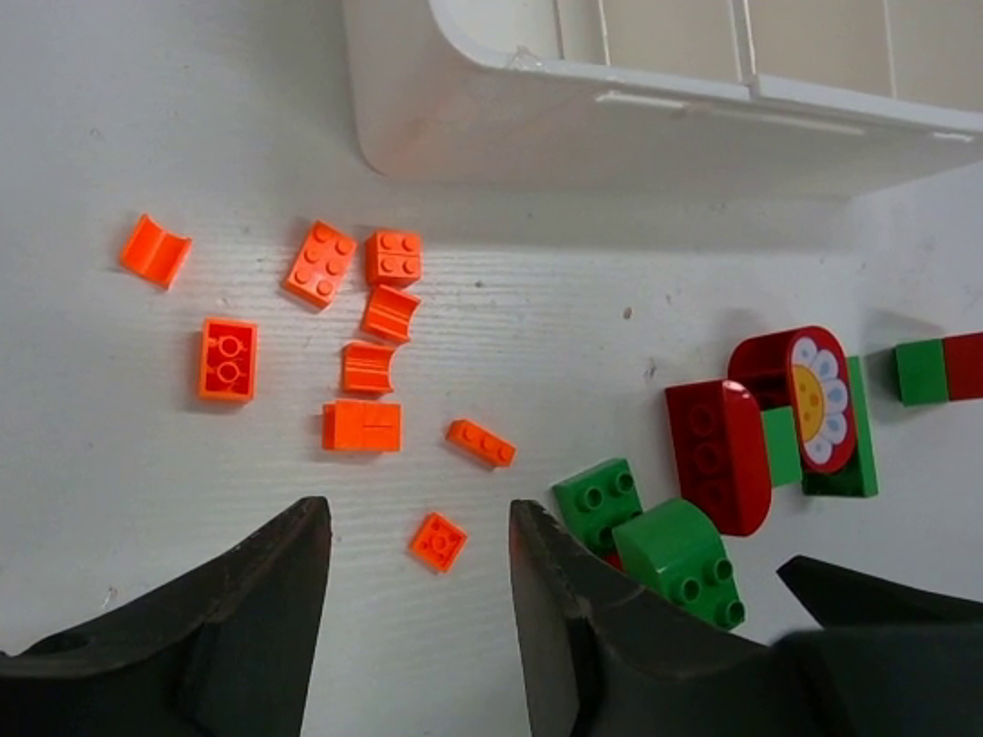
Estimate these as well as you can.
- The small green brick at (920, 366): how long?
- Best guess, 3.0 centimetres.
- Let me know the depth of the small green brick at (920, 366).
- Approximately 34.5 centimetres.
